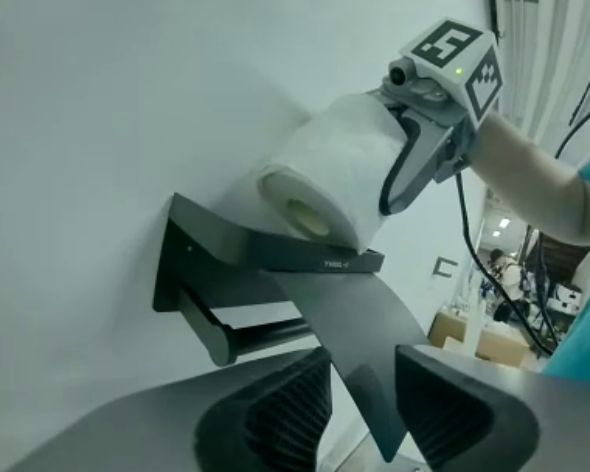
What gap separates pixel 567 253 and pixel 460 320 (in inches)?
155.67

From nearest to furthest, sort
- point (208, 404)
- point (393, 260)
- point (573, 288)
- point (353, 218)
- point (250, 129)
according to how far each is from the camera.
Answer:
point (208, 404) → point (353, 218) → point (250, 129) → point (393, 260) → point (573, 288)

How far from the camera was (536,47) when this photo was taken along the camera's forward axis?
65.5 centimetres

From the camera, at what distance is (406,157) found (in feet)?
0.531

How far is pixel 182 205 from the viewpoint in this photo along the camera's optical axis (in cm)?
15.6

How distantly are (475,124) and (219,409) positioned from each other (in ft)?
0.852

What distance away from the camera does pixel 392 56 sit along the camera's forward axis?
0.983ft

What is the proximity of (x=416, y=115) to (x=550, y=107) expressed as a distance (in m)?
2.065

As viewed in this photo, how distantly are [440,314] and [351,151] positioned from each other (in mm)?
1771

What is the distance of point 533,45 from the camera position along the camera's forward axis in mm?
689

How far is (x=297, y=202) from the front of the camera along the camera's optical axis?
172 millimetres

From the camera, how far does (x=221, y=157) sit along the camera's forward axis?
0.615 ft

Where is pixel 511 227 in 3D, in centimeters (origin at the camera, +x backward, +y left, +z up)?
(-387.9, -487.3, 20.8)

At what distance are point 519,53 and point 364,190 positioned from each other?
6.080 feet

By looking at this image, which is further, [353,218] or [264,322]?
[264,322]

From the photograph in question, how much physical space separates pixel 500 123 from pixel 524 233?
5.970m

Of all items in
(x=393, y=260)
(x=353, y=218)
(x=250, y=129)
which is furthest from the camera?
(x=393, y=260)

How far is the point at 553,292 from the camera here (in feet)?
8.447

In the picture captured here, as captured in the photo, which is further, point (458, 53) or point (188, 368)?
point (188, 368)

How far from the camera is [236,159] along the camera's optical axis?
198 millimetres

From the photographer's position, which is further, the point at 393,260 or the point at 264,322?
the point at 393,260

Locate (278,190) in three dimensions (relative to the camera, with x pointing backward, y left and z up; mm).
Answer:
(-164, 12, 31)

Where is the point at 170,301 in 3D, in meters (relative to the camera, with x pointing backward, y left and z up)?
(-0.185, 0.102, -0.052)
